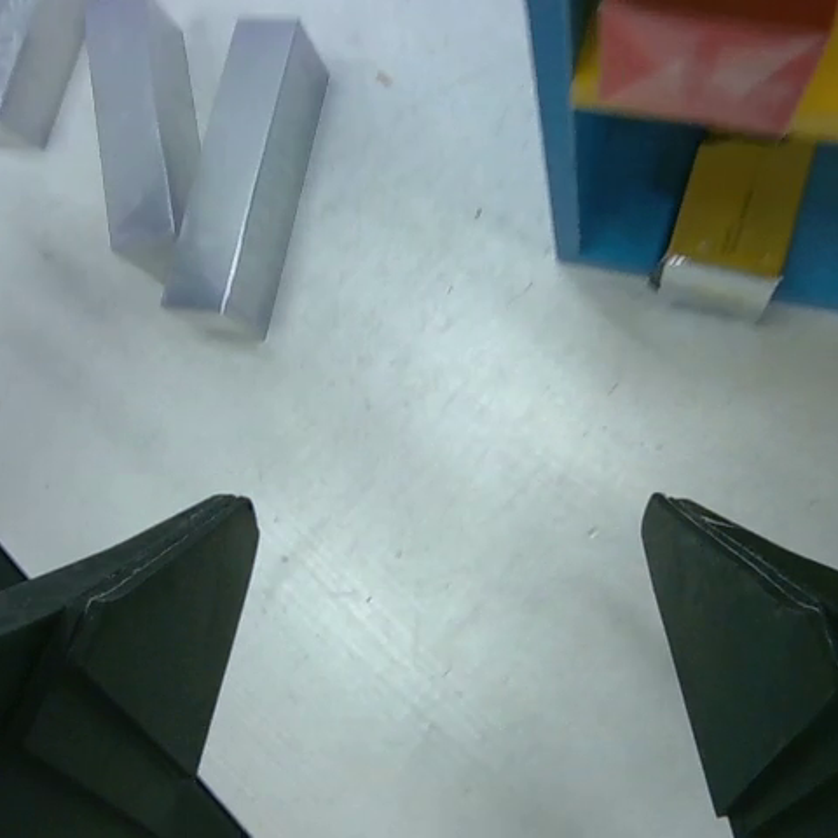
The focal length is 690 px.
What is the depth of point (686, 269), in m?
0.292
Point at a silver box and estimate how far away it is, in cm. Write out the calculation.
Pixel: (238, 222)
Opposite edges: (201, 159), (301, 185)
Size in the image = sqrt((301 - 201)^2 + (185 - 159)^2) = 103 px
Real size ≈ 5.4 cm
Distance = focal length * real size / size in the image = 690 * 5.4 / 103 = 36.2 cm
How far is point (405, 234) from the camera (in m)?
0.373
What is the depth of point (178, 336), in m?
0.389
